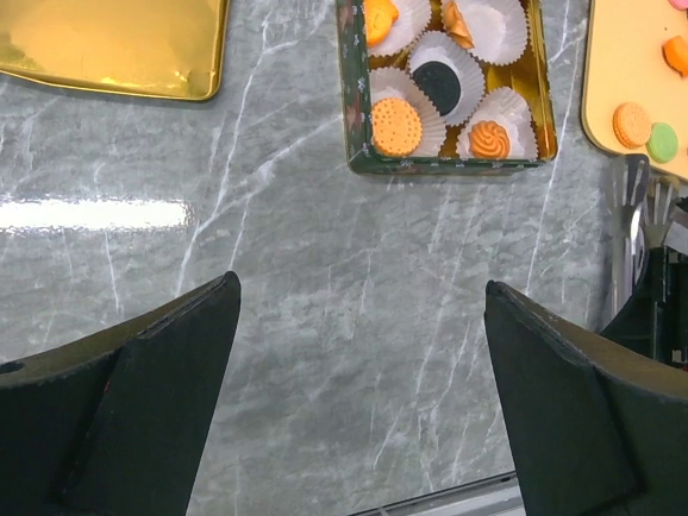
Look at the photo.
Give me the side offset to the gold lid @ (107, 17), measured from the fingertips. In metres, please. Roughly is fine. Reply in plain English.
I need to move sideways to line up with the gold lid @ (107, 17), and the move is 0.18 metres to the left.
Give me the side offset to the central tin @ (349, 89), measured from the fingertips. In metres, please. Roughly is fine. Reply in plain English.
I need to move sideways to line up with the central tin @ (349, 89), and the move is 0.02 metres to the left.
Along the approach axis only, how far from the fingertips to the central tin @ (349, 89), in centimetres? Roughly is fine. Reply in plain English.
The fingertips would draw even with the central tin @ (349, 89) after a forward move of 24 centimetres.
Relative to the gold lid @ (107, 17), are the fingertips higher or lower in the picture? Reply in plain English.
In the picture, the fingertips appear lower than the gold lid @ (107, 17).
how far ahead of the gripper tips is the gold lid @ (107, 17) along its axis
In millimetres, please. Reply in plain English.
In the pointing direction, the distance still to close between the jaws and the gold lid @ (107, 17) is 233 millimetres.
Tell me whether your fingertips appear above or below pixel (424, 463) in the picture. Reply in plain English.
In the picture, the fingertips are above pixel (424, 463).
